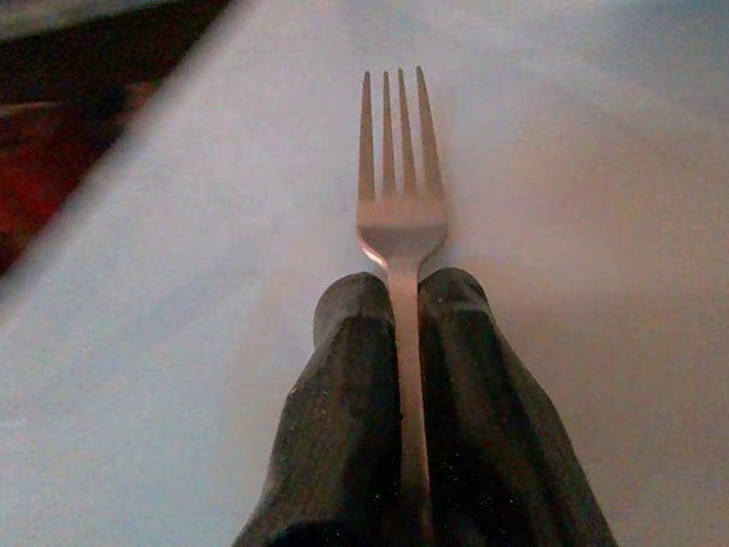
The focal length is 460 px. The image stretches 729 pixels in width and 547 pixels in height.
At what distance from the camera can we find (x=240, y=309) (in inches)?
4.62

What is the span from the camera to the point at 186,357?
112 millimetres

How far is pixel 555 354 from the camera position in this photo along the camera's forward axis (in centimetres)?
9.7

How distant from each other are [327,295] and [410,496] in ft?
0.136

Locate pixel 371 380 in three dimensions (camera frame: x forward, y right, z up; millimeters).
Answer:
(65, 1, -16)

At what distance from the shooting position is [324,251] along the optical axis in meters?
0.122

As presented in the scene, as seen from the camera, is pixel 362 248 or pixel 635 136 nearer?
pixel 362 248

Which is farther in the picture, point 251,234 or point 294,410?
point 251,234

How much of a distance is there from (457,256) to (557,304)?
26 millimetres

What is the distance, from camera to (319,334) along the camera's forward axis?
86mm

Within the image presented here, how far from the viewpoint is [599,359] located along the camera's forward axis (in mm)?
96

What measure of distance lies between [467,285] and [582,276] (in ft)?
0.108

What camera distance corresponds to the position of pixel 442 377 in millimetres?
68

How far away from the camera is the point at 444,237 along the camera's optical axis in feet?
0.368

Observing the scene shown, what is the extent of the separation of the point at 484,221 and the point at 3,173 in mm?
1059

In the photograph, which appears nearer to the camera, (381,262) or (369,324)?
(369,324)

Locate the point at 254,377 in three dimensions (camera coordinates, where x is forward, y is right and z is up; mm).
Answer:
(105, -25, -25)
